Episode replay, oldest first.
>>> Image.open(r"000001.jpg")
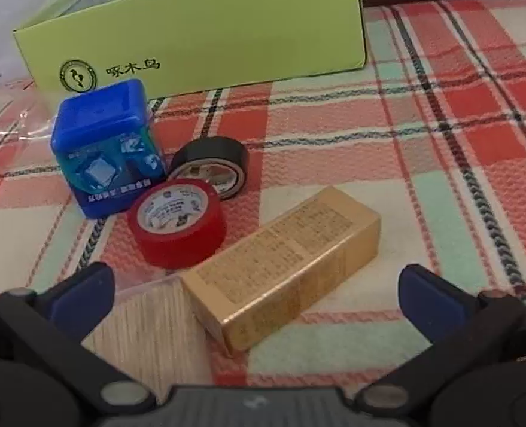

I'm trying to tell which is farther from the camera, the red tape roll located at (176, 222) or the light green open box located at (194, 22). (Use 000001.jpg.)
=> the light green open box
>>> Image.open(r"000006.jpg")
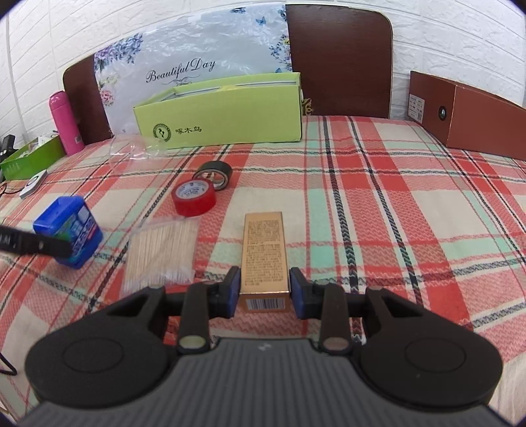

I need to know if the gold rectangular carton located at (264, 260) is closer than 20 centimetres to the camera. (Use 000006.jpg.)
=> yes
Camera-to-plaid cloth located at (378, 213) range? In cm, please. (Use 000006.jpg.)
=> 21.9 centimetres
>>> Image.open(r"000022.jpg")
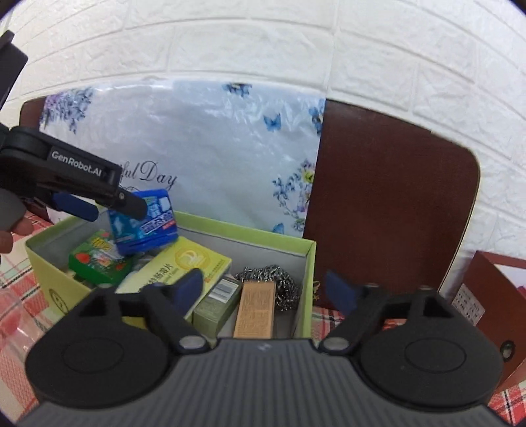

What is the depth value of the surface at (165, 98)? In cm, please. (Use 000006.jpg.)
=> 43.4 centimetres
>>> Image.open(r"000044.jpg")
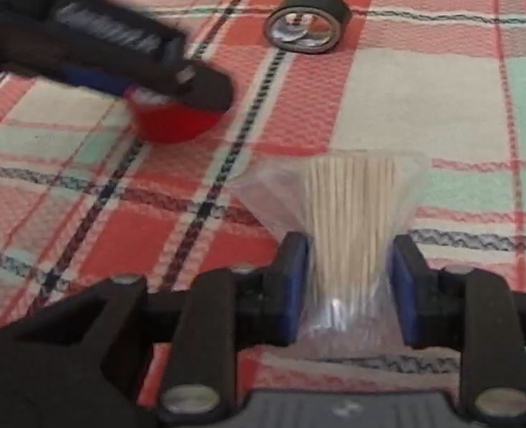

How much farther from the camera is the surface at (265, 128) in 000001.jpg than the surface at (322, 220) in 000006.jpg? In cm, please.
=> 5.9 centimetres
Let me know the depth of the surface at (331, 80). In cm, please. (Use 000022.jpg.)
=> 23.1 centimetres
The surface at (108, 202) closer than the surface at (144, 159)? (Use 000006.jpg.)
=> yes
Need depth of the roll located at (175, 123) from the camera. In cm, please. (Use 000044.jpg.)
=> 23.4 centimetres
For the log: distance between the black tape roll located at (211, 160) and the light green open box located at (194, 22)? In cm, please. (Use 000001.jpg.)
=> 13.0 centimetres
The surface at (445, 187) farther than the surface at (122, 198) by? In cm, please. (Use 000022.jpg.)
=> 6.3 centimetres
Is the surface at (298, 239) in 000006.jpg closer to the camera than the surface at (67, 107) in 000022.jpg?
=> yes
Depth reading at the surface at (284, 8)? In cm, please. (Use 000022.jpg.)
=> 20.8 centimetres
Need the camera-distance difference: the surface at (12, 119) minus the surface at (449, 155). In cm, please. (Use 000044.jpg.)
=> 8.5 centimetres
